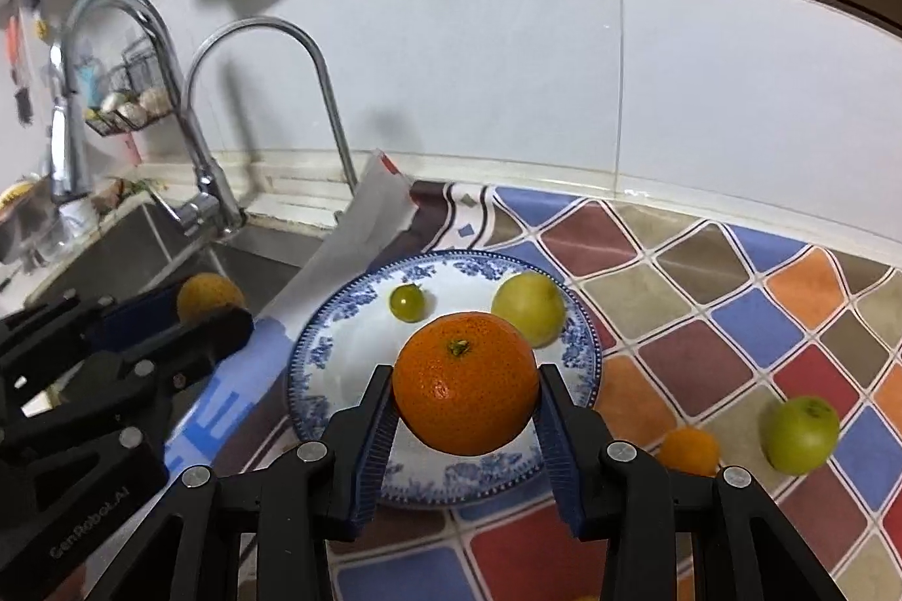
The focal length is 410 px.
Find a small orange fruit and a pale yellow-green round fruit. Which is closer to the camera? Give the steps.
Small orange fruit: at (689, 451), depth ≈ 17.6 cm
Pale yellow-green round fruit: at (528, 307), depth ≈ 25.7 cm
Compare the depths: 17.6 < 25.7
Closer: small orange fruit
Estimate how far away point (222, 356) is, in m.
0.121
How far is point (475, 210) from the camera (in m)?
0.395
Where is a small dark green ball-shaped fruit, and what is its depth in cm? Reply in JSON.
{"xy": [406, 302], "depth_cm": 30.0}
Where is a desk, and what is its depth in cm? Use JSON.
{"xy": [787, 314], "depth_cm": 26.2}
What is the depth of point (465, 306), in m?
0.315
